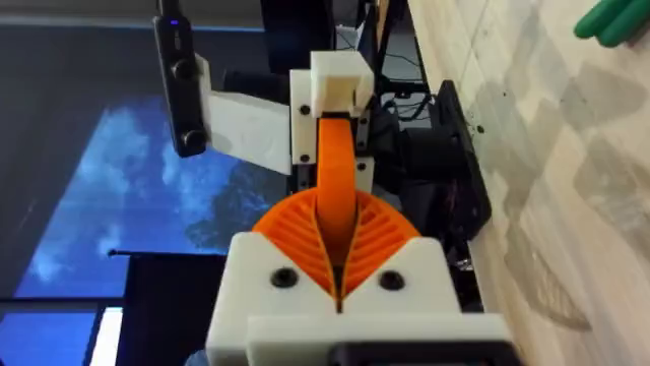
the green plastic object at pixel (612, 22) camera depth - 8.0 inches
